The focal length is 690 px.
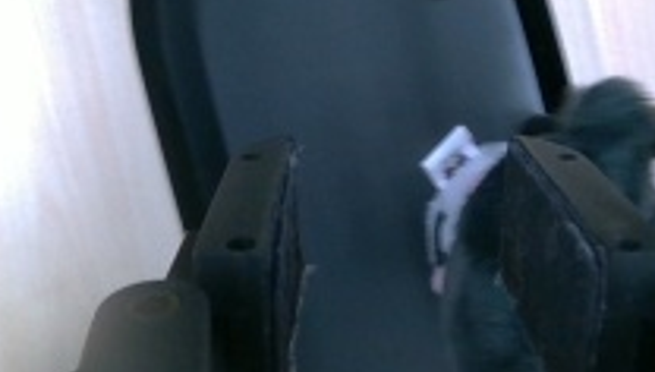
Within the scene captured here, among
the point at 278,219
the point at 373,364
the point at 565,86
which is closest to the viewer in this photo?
the point at 278,219

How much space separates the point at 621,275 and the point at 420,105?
20.9 cm

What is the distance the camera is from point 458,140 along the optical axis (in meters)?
0.274

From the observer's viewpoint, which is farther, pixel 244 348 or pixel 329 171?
pixel 329 171

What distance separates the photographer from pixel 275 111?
0.283 metres

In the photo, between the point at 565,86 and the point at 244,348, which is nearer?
the point at 244,348

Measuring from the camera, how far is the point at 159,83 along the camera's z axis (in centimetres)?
28.2

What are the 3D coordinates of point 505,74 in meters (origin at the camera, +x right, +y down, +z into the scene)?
(0.072, -0.045, 0.272)

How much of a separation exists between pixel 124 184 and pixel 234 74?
0.067 m

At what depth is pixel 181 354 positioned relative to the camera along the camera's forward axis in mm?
63

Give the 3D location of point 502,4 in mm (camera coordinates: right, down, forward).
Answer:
(70, -73, 269)

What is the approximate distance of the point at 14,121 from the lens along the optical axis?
296 millimetres

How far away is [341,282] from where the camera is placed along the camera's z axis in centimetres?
28.8

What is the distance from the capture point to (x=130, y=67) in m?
0.290

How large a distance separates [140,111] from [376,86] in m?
0.101

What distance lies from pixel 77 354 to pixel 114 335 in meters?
0.261

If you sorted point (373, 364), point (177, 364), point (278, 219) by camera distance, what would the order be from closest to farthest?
point (177, 364)
point (278, 219)
point (373, 364)

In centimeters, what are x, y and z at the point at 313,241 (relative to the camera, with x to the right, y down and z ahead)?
(-0.6, 2.3, 28.7)

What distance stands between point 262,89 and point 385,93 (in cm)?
5.1

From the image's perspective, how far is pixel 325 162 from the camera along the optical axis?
28.3 cm

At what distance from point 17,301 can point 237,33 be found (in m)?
0.152

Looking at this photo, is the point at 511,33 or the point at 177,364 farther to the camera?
the point at 511,33

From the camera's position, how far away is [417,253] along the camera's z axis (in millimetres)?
283
